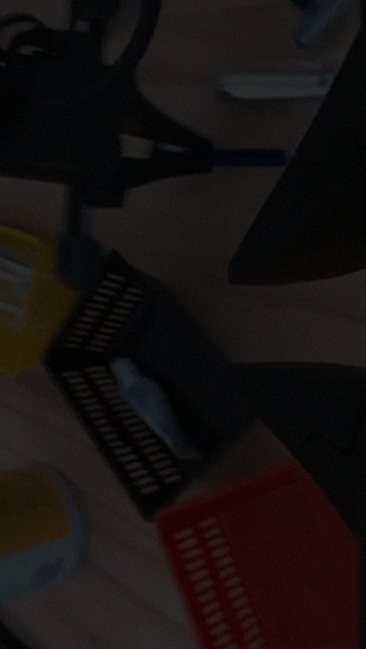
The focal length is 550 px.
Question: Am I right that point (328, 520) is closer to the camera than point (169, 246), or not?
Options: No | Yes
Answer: Yes

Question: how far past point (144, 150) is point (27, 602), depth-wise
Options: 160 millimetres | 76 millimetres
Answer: 76 millimetres

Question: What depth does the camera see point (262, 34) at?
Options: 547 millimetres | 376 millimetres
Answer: 376 millimetres

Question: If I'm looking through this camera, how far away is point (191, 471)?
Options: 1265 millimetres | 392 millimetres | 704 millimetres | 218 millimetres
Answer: 392 millimetres

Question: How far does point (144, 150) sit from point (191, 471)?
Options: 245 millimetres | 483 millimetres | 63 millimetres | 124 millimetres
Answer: 245 millimetres

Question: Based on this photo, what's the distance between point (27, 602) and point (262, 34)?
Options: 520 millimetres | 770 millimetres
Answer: 520 millimetres

